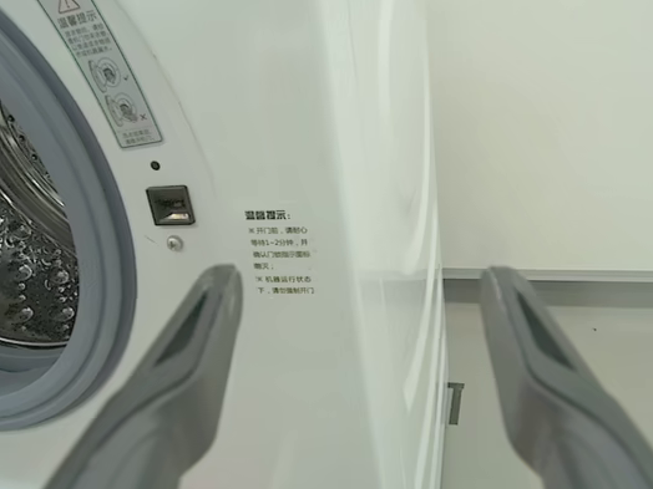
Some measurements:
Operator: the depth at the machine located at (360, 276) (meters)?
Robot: 0.305
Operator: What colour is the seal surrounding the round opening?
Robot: The seal surrounding the round opening is grey.
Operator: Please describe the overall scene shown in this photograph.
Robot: The photograph shows part of a front-loading washing machine with its round opening and perforated metal drum visible on the left. Printed notices in Chinese appear on its front panel, and a plain wall and floor are visible on the right. Two gripper fingers extend into the view from the lower edge.
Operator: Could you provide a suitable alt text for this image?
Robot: A robotic gripper faces the front of an open washing machine bearing printed Chinese notices.
